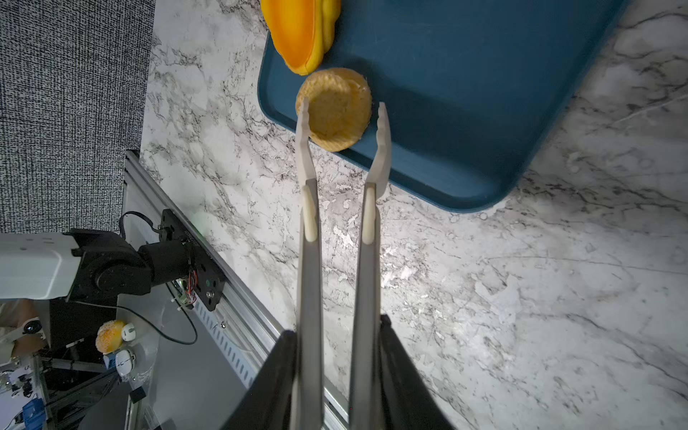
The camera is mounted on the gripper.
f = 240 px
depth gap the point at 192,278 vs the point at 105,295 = 9 centimetres
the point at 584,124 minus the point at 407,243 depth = -7 centimetres
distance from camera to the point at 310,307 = 8 centimetres
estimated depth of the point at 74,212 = 55 centimetres
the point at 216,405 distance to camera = 42 centimetres
